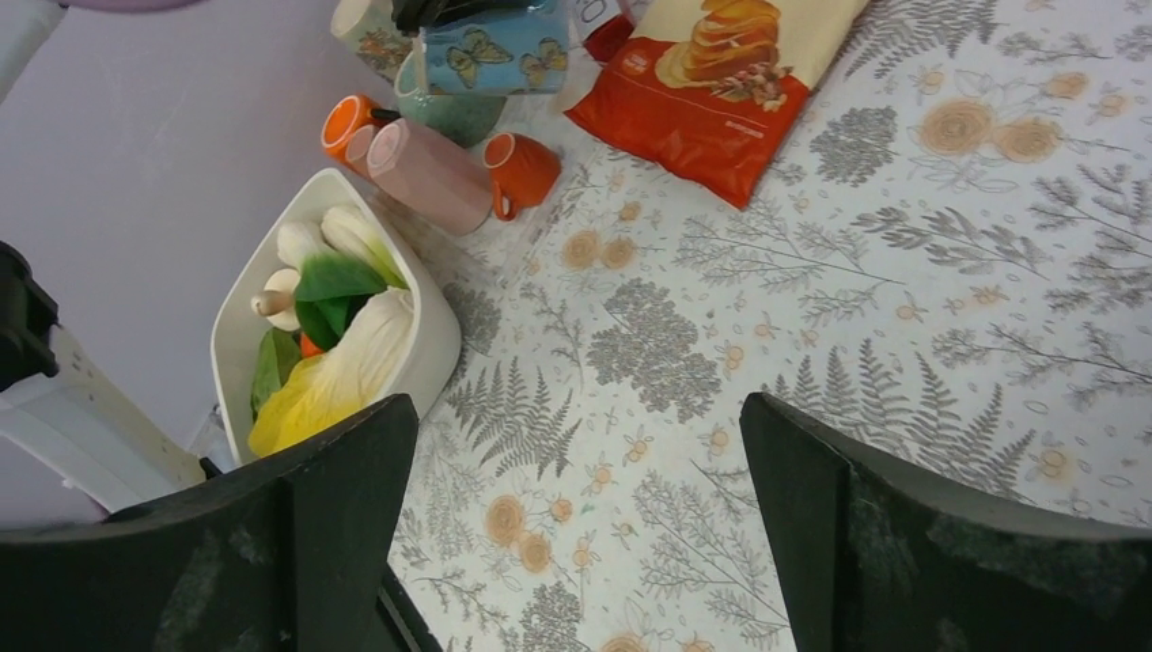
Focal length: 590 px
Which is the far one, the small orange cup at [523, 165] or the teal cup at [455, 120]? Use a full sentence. Of the small orange cup at [523, 165] and the teal cup at [455, 120], the camera is farther from the teal cup.
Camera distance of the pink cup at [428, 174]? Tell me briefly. The depth of the pink cup at [428, 174] is 551 mm.
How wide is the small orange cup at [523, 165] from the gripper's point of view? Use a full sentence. A grasp on the small orange cup at [523, 165] requires a jaw opening of about 68 mm.
